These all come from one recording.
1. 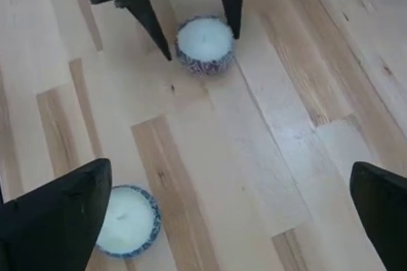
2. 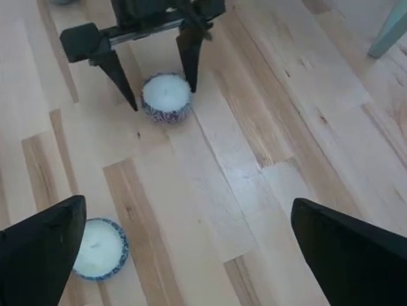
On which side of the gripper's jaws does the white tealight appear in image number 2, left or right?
left

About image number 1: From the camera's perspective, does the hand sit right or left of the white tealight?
right

